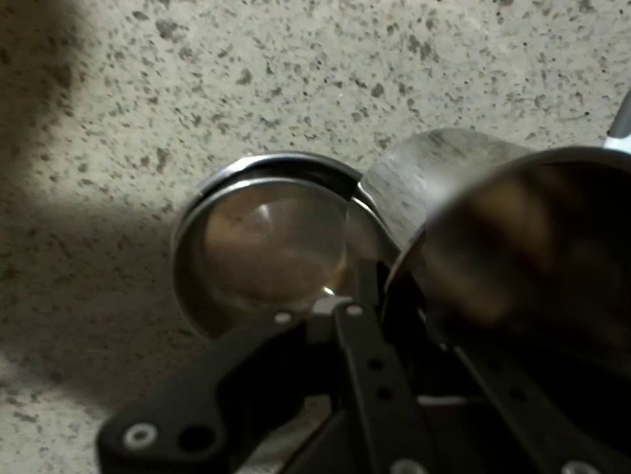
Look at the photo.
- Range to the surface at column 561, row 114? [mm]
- Roughly 277 millimetres
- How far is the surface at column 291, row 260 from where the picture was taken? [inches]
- Roughly 11.5 inches
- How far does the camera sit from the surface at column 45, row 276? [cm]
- Roughly 28.5 centimetres
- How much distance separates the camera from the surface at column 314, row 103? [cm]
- Roughly 25.9 centimetres
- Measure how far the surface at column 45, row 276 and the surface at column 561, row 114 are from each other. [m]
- Roughly 0.315 metres
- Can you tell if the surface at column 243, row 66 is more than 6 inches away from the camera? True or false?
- True
